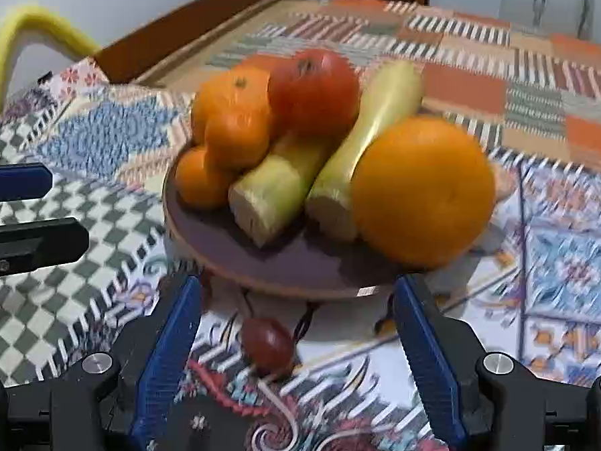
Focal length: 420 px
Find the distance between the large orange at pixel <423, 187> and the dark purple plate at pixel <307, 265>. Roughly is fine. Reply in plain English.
About 7 cm, straight-line.
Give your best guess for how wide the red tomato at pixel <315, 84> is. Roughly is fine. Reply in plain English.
I'd put it at 5 cm.
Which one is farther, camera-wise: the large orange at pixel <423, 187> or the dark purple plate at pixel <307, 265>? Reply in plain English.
Looks like the dark purple plate.
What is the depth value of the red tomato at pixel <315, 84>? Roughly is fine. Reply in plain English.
It's about 20 cm away.
